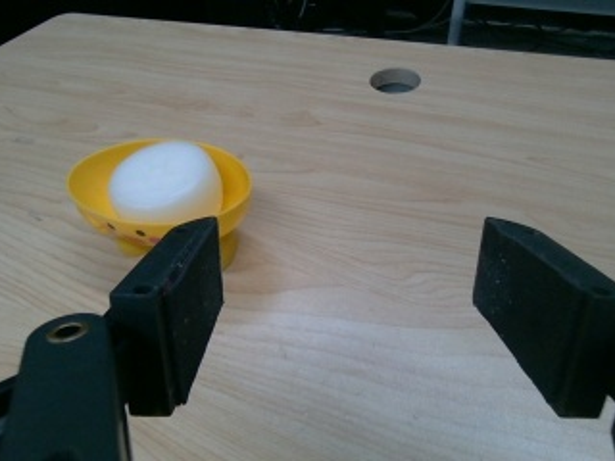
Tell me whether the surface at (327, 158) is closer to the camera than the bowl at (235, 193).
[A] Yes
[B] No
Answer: B
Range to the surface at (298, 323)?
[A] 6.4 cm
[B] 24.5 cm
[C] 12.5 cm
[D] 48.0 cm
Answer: B
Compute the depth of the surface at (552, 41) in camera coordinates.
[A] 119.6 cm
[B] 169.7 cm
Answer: B
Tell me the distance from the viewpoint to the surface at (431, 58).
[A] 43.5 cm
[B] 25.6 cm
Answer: A
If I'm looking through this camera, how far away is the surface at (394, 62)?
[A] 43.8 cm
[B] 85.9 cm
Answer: A
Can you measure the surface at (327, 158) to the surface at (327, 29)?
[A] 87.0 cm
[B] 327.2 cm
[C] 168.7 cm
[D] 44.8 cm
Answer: C
